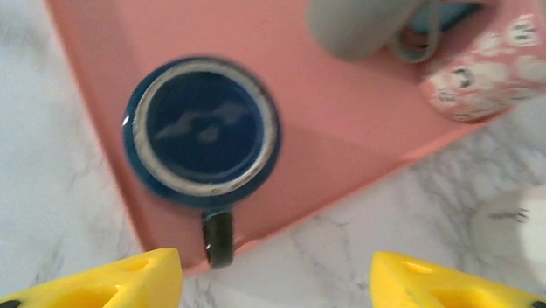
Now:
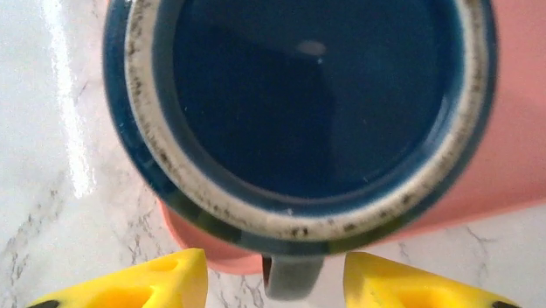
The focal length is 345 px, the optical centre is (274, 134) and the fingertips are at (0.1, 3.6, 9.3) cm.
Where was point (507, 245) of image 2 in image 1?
[357, 224]
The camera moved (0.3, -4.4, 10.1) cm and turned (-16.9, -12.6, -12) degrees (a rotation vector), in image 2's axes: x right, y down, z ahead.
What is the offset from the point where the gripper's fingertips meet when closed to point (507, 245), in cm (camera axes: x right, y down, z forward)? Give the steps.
Same point in image 1: (357, 224)
Lens distortion: small
Corrected for the turn = (357, 224) rotated by (16.9, 12.6, 12) degrees = (427, 147)
Shift in y = 147 − 245 = -98 px
Pixels from centre = 147 − 134 = 13 px
Depth = (focal length × move down − pixels from centre × move ahead) ÷ shift = (345 × (-4.4) − 13 × 10.1) ÷ (-98) = (-1518 − 131.3) ÷ (-98) = -1649.3 ÷ (-98) = 16.8 cm
Right of the camera ≈ 11.5 cm
Down from the camera ≈ 5.5 cm
From the fingertips = (right, down, depth) − fingertips = (11.5, 5.5, 16.8) − (0.1, 3.6, 9.3) = (11.4, 1.9, 7.5) cm
Between the fingers? no
